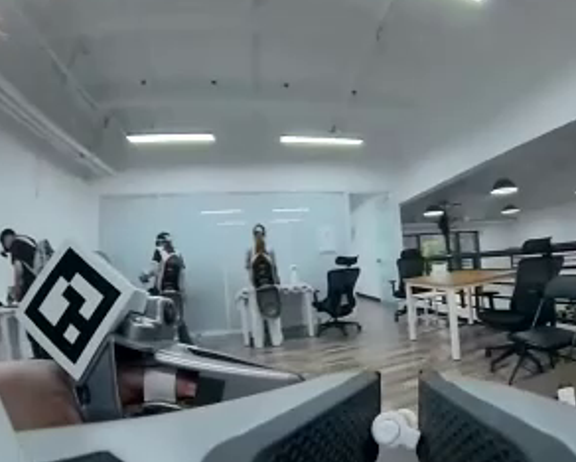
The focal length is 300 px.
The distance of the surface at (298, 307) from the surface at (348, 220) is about 1.73m.
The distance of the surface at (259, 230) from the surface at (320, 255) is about 1.49m.
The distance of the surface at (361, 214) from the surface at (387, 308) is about 1.93m.
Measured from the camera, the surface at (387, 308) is 5.47m away.
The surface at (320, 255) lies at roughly 5.13m from the camera.
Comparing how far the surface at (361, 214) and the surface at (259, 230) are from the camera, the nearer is the surface at (259, 230).
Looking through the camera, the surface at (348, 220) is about 5.28m away.
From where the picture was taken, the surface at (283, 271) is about 5.03m away.
